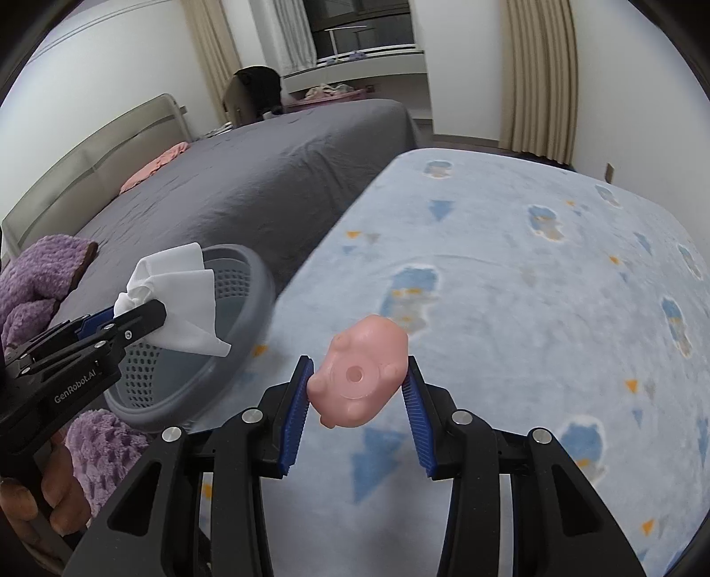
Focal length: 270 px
- pixel x=513, y=431 camera range (centimeters): 15.0
- depth of pixel x=489, y=346 (centimeters): 19.8
- further back: pixel x=379, y=438 or pixel x=262, y=138: pixel x=262, y=138
- pixel x=479, y=121 depth estimate (centimeters): 151.1
- pixel x=307, y=315 z-depth (centimeters): 25.2
- pixel x=287, y=268 depth estimate (centimeters): 65.0
